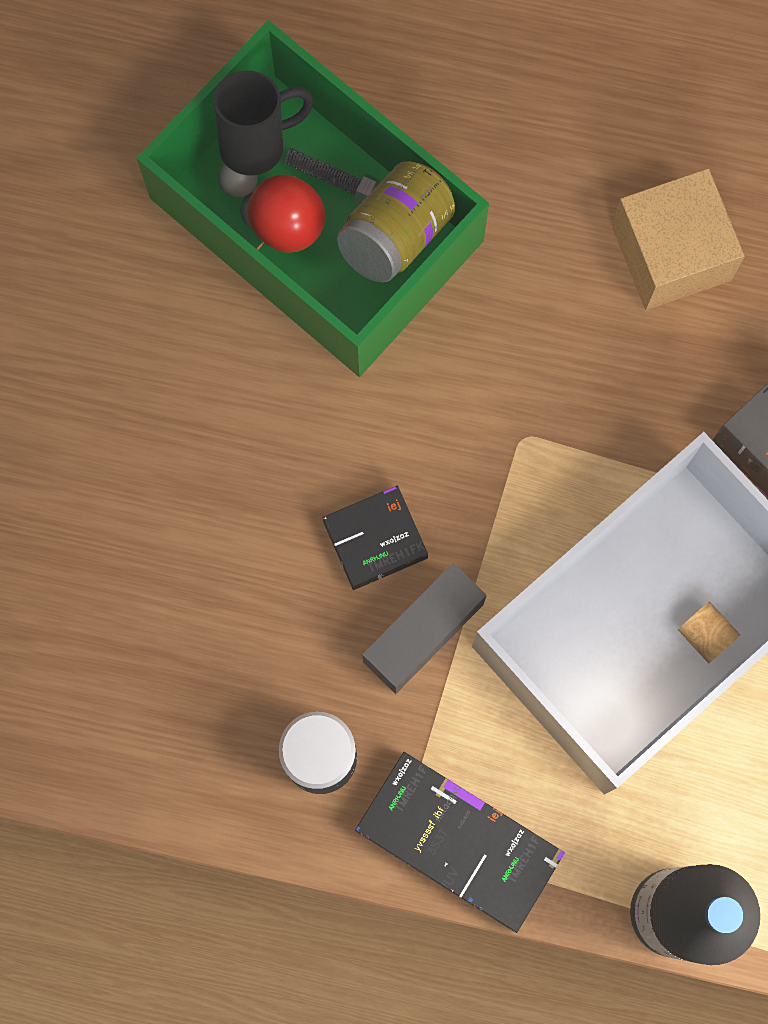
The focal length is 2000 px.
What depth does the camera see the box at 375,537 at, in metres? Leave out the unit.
2.05
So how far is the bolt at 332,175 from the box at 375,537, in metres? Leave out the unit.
0.39
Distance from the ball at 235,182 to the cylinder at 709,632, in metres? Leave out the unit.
0.67
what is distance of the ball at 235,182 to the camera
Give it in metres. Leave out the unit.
2.09
